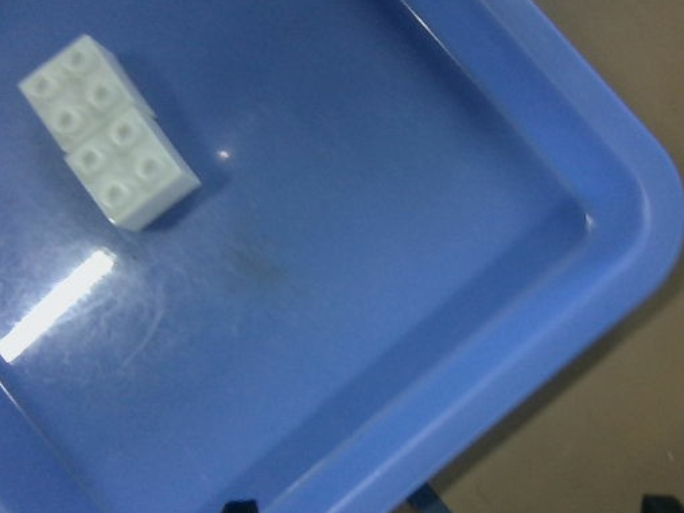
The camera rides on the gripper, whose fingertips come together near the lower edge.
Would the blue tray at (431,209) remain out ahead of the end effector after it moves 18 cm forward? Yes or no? No
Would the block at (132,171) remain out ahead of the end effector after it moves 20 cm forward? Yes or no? No
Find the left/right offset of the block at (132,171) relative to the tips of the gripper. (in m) 0.108 m to the left
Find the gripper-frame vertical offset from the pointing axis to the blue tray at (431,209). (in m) 0.078 m up
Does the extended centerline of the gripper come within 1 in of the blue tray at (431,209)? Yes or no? No
